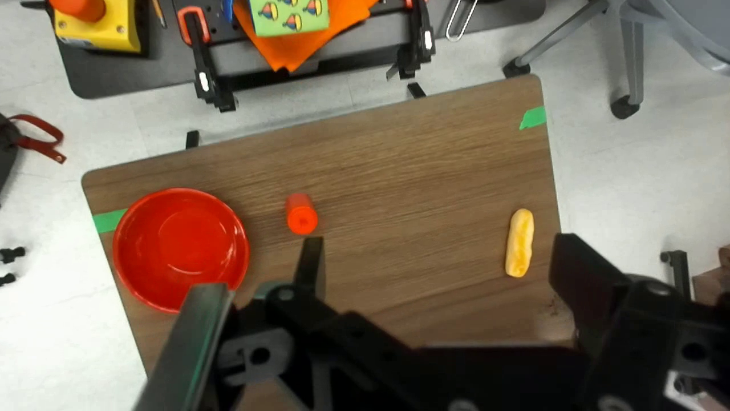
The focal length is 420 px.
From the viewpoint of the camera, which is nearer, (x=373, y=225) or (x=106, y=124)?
(x=373, y=225)

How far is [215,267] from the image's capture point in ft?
1.850

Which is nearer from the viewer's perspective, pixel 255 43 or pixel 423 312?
pixel 255 43

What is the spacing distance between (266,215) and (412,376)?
1.669 feet

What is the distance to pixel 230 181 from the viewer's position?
1.810 ft

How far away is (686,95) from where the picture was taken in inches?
56.53

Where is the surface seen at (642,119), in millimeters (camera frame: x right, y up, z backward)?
(942, 296, -1426)

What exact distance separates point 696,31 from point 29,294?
5.781 ft

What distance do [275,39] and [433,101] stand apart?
22.3 cm

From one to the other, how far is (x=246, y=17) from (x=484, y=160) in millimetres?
361

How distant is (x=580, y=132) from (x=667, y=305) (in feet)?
4.819

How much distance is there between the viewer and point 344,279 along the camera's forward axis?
59.8 centimetres

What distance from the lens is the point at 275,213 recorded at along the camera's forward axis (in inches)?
22.31

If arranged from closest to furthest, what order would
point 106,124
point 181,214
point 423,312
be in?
point 181,214 → point 423,312 → point 106,124

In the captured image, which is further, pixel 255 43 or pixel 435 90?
pixel 435 90

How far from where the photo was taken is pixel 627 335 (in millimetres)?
91

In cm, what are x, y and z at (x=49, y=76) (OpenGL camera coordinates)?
(-83.9, 34.6, -111.0)

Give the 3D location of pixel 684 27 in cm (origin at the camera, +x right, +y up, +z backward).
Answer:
(64.4, 36.2, -84.7)

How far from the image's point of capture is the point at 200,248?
560 millimetres

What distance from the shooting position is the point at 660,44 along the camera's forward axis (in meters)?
1.395

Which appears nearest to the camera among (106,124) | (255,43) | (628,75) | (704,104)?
(255,43)

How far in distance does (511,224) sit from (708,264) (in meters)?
1.423

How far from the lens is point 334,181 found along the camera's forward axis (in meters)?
0.572
